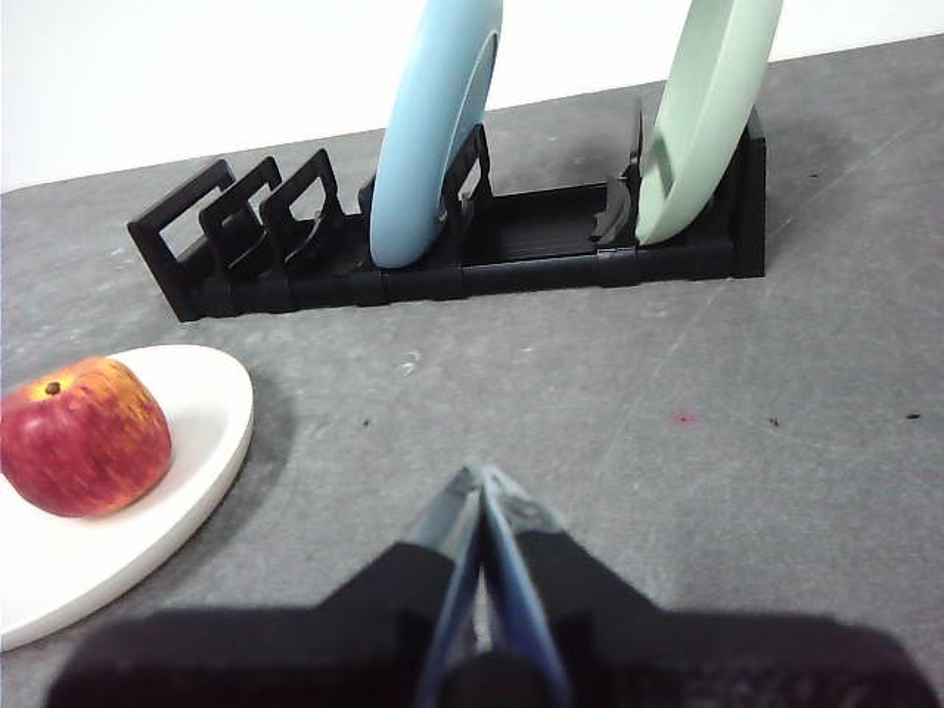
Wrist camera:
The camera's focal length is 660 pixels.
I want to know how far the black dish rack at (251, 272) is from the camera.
18.9 inches
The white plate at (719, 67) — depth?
11.5 inches
